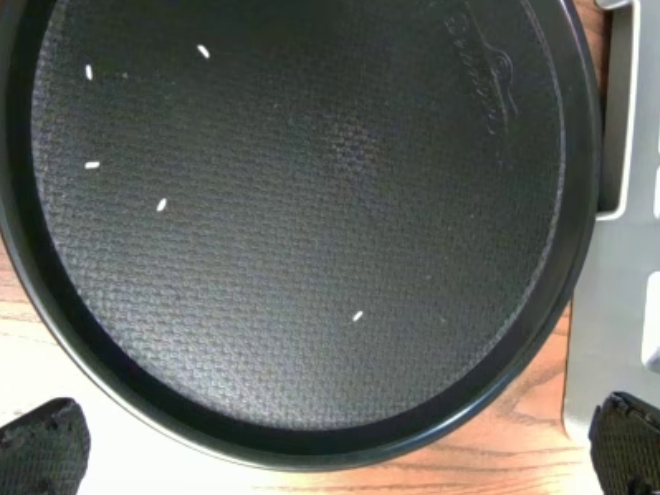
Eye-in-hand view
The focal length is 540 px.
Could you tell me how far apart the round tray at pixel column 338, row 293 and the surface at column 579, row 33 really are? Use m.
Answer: I'd say 0.238 m.
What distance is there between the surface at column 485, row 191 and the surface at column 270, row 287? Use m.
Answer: Somewhere around 0.156 m.
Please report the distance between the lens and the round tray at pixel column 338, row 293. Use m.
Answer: Its depth is about 0.313 m.
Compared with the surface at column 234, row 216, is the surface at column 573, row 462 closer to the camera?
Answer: no
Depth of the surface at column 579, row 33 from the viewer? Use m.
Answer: Close to 0.351 m.
